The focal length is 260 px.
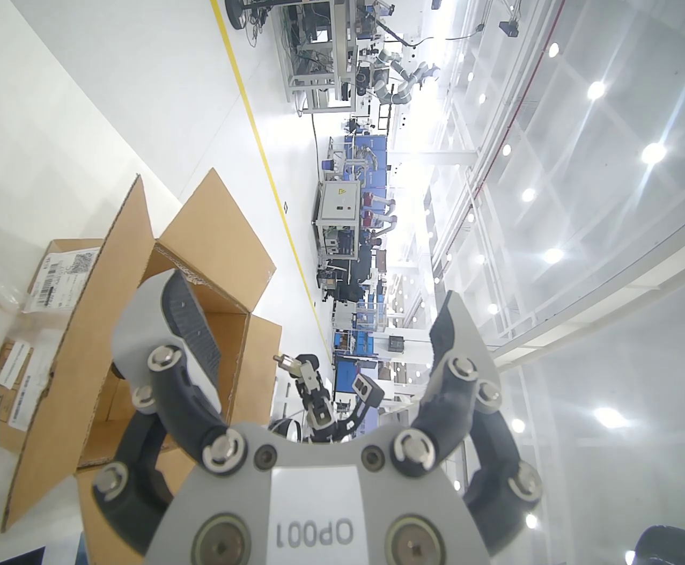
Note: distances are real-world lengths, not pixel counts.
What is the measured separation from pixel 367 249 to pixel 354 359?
352.7 cm

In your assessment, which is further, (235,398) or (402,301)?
(402,301)

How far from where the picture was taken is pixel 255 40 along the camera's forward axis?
2107 mm

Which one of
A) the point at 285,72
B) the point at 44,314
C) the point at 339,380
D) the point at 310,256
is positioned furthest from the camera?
the point at 339,380

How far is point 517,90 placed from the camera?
5.018m

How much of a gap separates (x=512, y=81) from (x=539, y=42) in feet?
2.558

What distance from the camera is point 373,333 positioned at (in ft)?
25.121

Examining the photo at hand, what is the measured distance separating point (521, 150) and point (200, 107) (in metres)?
6.109

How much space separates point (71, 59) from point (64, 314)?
114.2cm

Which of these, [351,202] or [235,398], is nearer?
[235,398]

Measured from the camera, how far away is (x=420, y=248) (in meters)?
7.639

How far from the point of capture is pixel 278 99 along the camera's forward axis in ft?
9.104

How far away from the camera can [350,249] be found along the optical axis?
5597 millimetres

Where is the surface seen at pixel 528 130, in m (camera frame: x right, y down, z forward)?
(3.721, -3.027, 5.050)

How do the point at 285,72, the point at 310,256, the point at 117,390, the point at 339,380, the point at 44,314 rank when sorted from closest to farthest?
the point at 44,314
the point at 117,390
the point at 285,72
the point at 310,256
the point at 339,380

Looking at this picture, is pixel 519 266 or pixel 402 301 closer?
pixel 519 266

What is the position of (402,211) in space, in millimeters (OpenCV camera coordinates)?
(1746, -2080, 7552)

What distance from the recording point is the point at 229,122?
1.850m

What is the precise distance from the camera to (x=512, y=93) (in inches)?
201.67

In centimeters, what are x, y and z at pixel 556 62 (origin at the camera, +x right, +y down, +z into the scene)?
(377.4, -383.7, 420.1)

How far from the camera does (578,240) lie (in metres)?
4.007

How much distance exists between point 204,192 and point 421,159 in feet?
25.088

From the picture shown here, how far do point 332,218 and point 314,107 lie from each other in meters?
1.900
